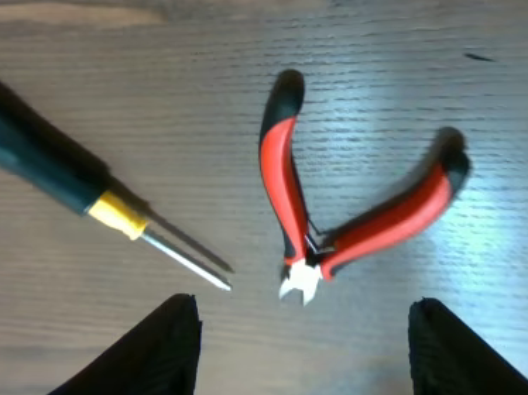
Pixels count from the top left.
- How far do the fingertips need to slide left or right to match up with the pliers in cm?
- 3.1 centimeters to the right
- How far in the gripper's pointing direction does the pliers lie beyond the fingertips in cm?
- 8.6 centimeters
